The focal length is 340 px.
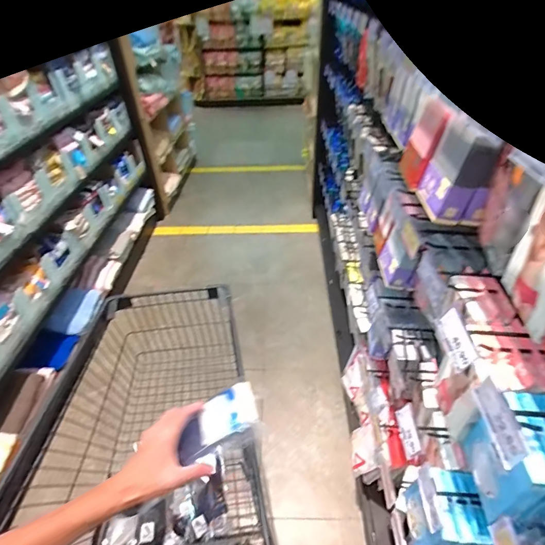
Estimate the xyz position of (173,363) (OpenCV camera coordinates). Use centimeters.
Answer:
(-33.8, 31.0, 117.1)

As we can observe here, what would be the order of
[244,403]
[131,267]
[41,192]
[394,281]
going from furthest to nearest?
[131,267], [41,192], [394,281], [244,403]

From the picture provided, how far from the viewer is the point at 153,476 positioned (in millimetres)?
440

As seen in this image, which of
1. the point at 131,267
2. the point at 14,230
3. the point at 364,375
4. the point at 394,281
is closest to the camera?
the point at 394,281

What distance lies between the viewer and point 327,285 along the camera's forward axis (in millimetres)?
2085

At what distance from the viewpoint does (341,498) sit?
122.2cm

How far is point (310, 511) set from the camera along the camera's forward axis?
121.8cm

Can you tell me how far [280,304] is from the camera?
83.26 inches

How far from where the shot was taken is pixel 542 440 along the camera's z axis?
427mm

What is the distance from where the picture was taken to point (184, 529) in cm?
83.3

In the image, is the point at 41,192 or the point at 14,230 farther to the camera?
the point at 41,192

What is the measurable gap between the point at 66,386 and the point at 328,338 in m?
1.18

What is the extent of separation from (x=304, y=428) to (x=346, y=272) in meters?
0.73

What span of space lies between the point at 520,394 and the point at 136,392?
39.83 inches

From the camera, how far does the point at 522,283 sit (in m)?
0.47

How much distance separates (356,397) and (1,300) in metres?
1.35

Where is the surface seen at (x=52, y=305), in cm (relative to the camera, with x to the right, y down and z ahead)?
(-93.0, 13.8, 145.4)

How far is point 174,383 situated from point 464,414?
2.778ft

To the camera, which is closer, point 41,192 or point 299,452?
point 299,452

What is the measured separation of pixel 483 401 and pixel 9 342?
56.91 inches

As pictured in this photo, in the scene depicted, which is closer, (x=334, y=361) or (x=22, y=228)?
(x=22, y=228)

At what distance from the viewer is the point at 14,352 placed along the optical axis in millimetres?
1236

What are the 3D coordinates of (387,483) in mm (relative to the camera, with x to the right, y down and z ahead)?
(304, 558, 905)
